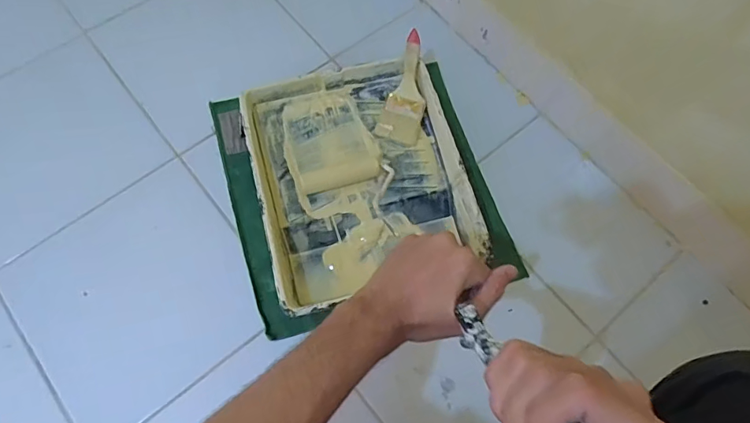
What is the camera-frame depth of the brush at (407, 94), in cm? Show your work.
Edges: (417, 31), (379, 137)
Actual span across the line of sight: about 16.9 cm
Span in the image = sqrt((417 - 379)^2 + (137 - 31)^2) = 113 px
Focal length: about 480 px
Distance from the camera = focal length * actual span / span in the image = 480 * 16.9 / 113 = 71.8 cm
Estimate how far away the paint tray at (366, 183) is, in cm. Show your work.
Edges: (283, 81), (349, 297)
Actual span across the line of sight: about 32.4 cm
Span in the image = sqrt((349 - 283)^2 + (297 - 81)^2) = 226 px
Distance from the camera = focal length * actual span / span in the image = 480 * 32.4 / 226 = 68.8 cm
